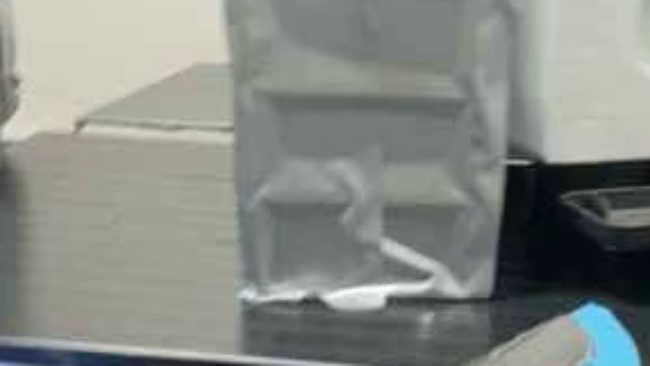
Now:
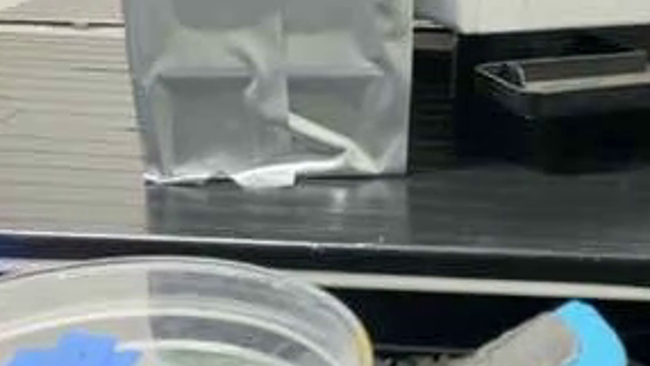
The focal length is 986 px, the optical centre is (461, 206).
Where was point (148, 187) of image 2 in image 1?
[243, 305]
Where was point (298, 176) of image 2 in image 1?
[388, 298]
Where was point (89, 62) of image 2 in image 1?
[185, 169]
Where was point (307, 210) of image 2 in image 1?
[395, 334]
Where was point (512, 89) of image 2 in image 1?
[597, 221]
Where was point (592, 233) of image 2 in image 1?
out of view
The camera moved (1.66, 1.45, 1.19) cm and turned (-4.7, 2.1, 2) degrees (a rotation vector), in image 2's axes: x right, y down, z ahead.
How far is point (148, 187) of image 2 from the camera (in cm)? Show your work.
In image 1: (243, 305)
Lens distortion: small
With the camera's turn undone = (243, 305) rotated by (4.7, -2.1, -2) degrees = (208, 232)
Shift in x = 208 - 148 = 60 px
Pixels from centre = 208 - 461 = -253 px
Depth = (focal length * move right - pixels from centre * move ahead) / shift = (986 * 1.66 - (-253) * 1.19) / 60 = (1636.76 - (-301.07)) / 60 = 1937.83 / 60 = 32.3 cm
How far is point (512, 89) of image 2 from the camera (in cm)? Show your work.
In image 1: (597, 221)
Lens distortion: small
With the camera's turn undone = (597, 221) rotated by (4.7, -2.1, -2) degrees = (560, 136)
Shift in x = 560 - 512 = 48 px
Pixels from centre = 560 - 461 = 99 px
Depth = (focal length * move right - pixels from centre * move ahead) / shift = (986 * 1.66 - 99 * 1.19) / 48 = (1636.76 - 117.81) / 48 = 1518.95 / 48 = 31.6 cm
